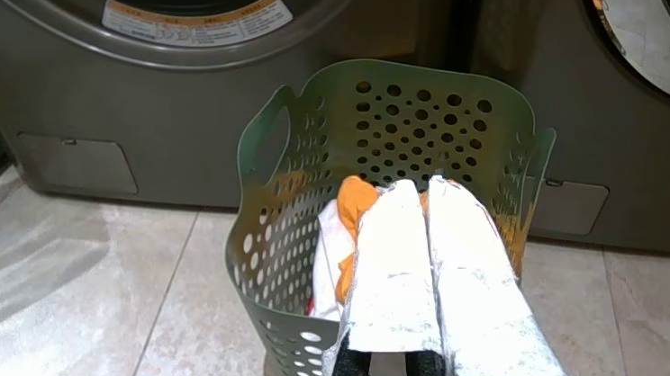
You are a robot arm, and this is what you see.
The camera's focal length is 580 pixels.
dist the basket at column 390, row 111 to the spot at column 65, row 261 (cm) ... 54.9
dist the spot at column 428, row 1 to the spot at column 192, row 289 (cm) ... 52.2
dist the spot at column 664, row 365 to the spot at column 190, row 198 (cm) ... 75.1
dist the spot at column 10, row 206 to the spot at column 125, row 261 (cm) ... 24.4
